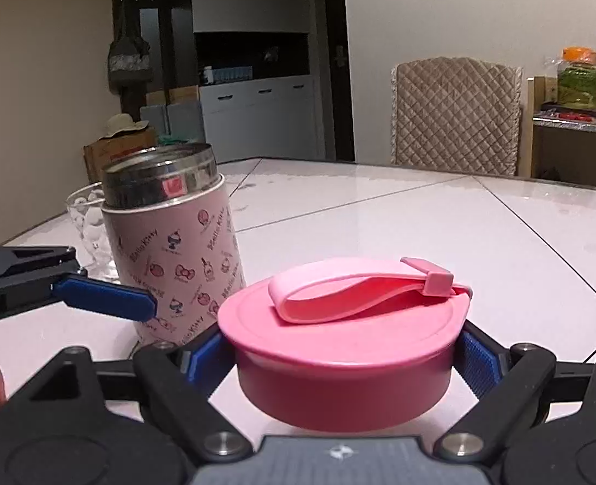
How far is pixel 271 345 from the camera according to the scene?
4.36 inches

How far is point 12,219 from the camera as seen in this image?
72.22 inches

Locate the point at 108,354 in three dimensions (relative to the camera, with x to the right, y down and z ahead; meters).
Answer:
(-0.137, 0.079, 0.263)

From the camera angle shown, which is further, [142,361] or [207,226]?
[207,226]

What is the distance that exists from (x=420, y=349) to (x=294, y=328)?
1.47 inches

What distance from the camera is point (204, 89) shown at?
90.54 inches

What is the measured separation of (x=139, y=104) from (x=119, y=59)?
356 mm

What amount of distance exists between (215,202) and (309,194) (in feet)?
1.133

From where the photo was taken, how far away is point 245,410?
0.675 ft

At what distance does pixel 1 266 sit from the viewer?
0.179 m

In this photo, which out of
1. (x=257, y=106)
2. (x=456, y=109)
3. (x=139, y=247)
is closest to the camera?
(x=139, y=247)

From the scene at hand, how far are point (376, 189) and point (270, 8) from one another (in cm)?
251.7

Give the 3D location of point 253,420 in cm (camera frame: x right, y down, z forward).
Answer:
(-2.5, 9.3, 19.9)

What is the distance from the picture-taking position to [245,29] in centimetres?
241.5

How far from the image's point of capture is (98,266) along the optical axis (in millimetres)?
398

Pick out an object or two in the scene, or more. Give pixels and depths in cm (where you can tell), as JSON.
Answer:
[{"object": "pale table", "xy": [396, 211], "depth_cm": 46.5}, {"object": "pink cap", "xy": [344, 342], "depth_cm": 11.1}, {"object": "glass", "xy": [88, 222]}]

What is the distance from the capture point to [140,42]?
6.914ft

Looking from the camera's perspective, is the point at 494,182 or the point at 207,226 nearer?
the point at 207,226
